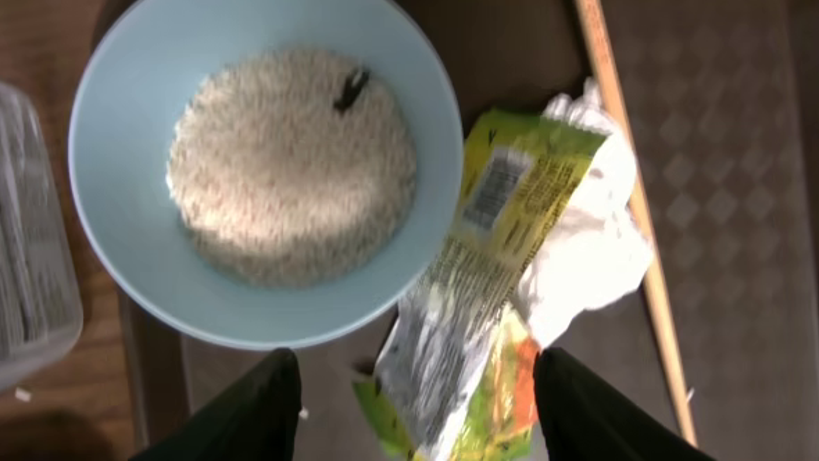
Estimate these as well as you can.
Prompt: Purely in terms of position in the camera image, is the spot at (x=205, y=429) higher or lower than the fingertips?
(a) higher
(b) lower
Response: (b)

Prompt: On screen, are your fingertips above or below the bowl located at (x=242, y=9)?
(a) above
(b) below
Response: (b)

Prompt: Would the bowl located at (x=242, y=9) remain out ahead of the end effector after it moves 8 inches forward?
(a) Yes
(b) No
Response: (b)

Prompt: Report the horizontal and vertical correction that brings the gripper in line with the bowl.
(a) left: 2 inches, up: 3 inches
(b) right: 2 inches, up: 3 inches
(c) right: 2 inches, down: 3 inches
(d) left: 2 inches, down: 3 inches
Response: (a)

